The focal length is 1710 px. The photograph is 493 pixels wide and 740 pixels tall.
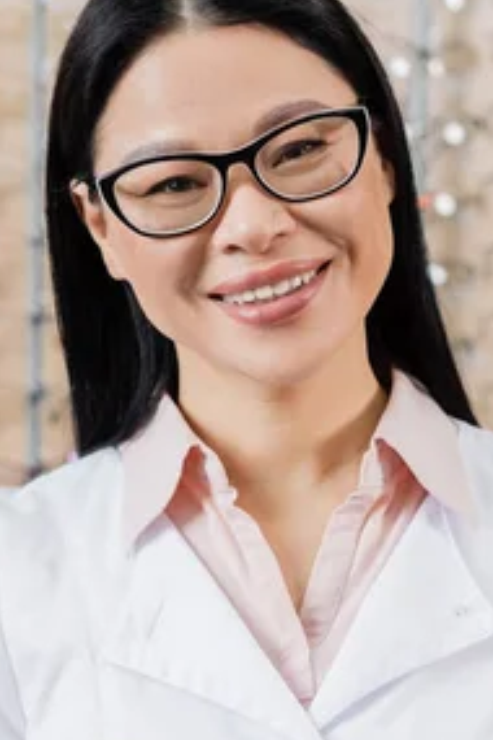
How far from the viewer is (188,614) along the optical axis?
998mm

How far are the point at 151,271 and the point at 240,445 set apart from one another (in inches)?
5.4

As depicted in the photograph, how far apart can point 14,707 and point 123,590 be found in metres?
0.09

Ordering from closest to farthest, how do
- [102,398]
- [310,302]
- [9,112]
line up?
[310,302] < [102,398] < [9,112]

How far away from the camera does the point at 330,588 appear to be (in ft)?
3.38

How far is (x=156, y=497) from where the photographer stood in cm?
103

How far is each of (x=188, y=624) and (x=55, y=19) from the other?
4.49 ft

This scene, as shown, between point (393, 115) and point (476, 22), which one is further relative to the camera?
point (476, 22)

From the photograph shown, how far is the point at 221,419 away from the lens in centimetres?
105

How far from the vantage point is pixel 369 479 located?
1037 millimetres

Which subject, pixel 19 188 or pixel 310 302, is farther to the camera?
pixel 19 188

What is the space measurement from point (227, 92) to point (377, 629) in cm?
32

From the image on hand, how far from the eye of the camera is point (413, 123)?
2.31 meters

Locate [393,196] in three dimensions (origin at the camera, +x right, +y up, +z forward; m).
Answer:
(0.09, 0.11, 1.08)

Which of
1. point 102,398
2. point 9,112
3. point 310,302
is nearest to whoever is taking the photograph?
point 310,302

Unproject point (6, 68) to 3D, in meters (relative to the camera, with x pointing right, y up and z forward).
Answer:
(-0.31, 0.39, 2.21)

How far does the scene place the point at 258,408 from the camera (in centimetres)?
103

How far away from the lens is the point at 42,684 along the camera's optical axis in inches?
39.0

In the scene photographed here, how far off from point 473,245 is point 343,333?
146 centimetres

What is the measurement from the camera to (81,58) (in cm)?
103

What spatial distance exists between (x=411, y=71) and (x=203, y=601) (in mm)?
1444

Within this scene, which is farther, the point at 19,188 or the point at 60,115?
the point at 19,188

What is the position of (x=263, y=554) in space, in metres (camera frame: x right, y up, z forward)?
(0.01, -0.11, 1.02)
